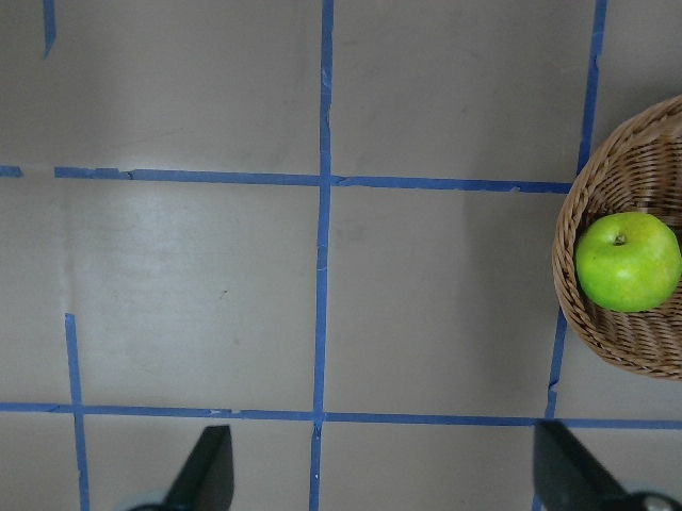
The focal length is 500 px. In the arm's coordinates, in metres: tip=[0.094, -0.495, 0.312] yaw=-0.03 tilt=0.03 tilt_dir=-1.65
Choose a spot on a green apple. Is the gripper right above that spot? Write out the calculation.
Green apple: at (628, 261)
Where the gripper would land: (357, 268)
Gap right in the picture ≈ 0.217 m
Gap up in the picture ≈ 0.014 m
Picture right, in the arm's axes = (cos(yaw), sin(yaw)) = (cos(-0.03), sin(-0.03)) = (1.000, -0.030)
Picture up, in the arm's axes = (-sin(yaw), cos(yaw)) = (0.030, 1.000)
Move = gap right * picture right + gap up * picture up = 0.217 * (1.000, -0.030) + 0.014 * (0.030, 1.000) = (0.217, 0.007) m
New position = tip + move = (0.094, -0.495) + (0.217, 0.007) = (0.311, -0.488) m
Distance to move = sqrt(0.217^2 + 0.007^2) = 0.217 m
Lined up (within 0.02 m)? 0.217 >= 0.02, so no
